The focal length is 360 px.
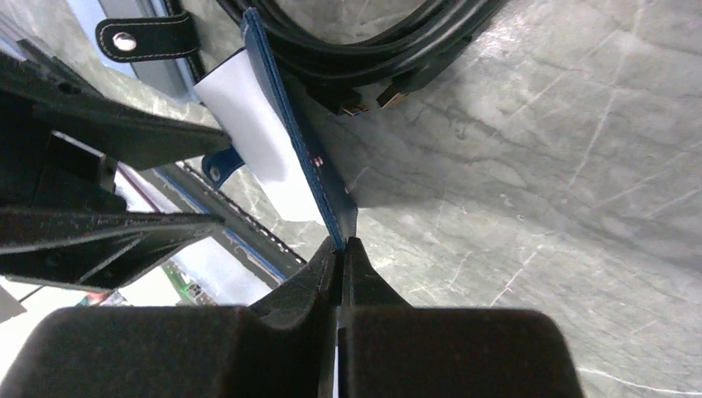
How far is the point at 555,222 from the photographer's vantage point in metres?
0.133

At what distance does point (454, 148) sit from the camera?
0.143m

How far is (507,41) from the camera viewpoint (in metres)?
0.107

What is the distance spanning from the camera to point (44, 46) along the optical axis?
17.06 inches

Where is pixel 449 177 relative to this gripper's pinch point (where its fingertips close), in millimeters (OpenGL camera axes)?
(45, 27, -3)

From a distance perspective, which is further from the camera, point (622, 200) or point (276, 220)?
point (276, 220)

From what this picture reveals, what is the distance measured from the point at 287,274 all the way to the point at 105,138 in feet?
0.683

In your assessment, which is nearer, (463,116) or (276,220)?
(463,116)

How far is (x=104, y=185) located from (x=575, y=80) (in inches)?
9.93

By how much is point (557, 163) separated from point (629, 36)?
0.042 m

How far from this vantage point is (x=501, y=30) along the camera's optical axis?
106 millimetres

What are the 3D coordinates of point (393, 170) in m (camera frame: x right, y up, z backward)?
(0.017, 0.013, -0.173)

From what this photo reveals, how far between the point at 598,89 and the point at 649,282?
7.3cm

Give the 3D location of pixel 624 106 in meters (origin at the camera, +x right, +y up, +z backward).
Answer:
(0.074, 0.025, -0.098)

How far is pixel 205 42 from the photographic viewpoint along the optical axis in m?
0.207

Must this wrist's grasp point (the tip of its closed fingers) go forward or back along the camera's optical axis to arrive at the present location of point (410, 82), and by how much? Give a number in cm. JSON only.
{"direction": "back", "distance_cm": 2.8}

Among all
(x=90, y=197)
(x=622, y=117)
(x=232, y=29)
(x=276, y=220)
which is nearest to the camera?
(x=622, y=117)

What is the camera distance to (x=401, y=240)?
203 mm

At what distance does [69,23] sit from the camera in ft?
1.094

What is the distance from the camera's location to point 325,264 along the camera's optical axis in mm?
106

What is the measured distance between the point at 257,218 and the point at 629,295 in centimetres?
27.2

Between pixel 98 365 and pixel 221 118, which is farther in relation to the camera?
pixel 221 118

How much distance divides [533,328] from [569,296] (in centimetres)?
14.3

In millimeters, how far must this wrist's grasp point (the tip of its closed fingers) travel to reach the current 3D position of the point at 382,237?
68

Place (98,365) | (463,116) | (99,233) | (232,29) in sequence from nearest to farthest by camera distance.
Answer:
(98,365) < (463,116) < (99,233) < (232,29)

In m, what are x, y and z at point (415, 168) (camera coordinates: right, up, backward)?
(0.026, 0.013, -0.162)

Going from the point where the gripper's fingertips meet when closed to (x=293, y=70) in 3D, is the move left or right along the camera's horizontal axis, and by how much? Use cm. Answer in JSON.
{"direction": "left", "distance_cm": 2.1}
